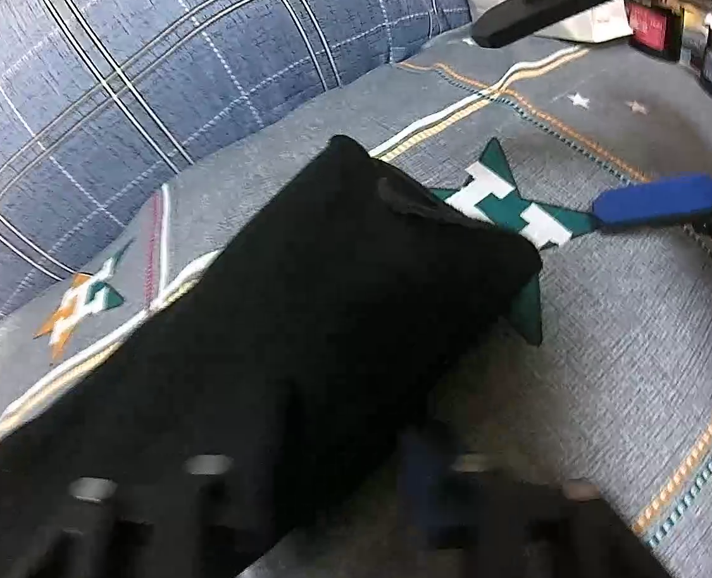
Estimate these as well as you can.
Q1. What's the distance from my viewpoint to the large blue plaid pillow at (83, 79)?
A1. 218 mm or so.

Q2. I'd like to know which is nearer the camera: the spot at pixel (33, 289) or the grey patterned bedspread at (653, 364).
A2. The grey patterned bedspread at (653, 364) is the nearer one.

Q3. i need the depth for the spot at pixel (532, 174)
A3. 156 mm.

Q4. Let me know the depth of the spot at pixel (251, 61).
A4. 277 mm from the camera.

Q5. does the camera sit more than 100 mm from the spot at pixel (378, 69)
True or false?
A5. true

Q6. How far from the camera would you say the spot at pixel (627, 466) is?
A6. 89 mm from the camera.

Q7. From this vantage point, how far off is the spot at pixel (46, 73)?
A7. Somewhere near 199 mm.

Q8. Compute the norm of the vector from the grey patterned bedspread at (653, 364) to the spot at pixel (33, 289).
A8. 436 mm or so.

